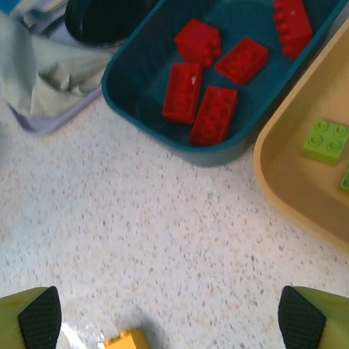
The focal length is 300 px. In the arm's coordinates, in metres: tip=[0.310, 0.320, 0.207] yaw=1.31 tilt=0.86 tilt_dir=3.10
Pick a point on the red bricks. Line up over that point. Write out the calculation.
Red bricks: at (204, 109)
Going straight down, the gripper lands at: (222, 305)
Offset right in the image ≈ -0.002 m
Offset up in the image ≈ 0.190 m
Image right, in the arm's axes = (cos(yaw), sin(yaw)) = (cos(1.31), sin(1.31)) = (0.258, 0.966)
Image up, in the arm's axes = (-sin(yaw), cos(yaw)) = (-0.966, 0.258)
Move = offset right × image right + offset up × image up = -0.002 × (0.258, 0.966) + 0.190 × (-0.966, 0.258) = (-0.184, 0.047) m
Goal = tip + move = (0.310, 0.320) + (-0.184, 0.047) = (0.126, 0.367) m
Length of the move = √((-0.184)² + 0.047²) = 0.190 m
Lined up to begin with (within 0.02 m)? 0.190 ≥ 0.02, so no
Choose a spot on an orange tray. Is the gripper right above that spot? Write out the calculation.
Orange tray: at (319, 210)
Going straight down, the gripper lands at: (222, 305)
Offset right in the image ≈ 0.093 m
Offset up in the image ≈ 0.080 m
Image right, in the arm's axes = (cos(yaw), sin(yaw)) = (cos(1.31), sin(1.31)) = (0.258, 0.966)
Image up, in the arm's axes = (-sin(yaw), cos(yaw)) = (-0.966, 0.258)
Move = offset right × image right + offset up × image up = 0.093 × (0.258, 0.966) + 0.080 × (-0.966, 0.258) = (-0.053, 0.110) m
Goal = tip + move = (0.310, 0.320) + (-0.053, 0.110) = (0.257, 0.430) m
Length of the move = √((-0.053)² + 0.110²) = 0.122 m
Lined up (within 0.02 m)? 0.122 ≥ 0.02, so no
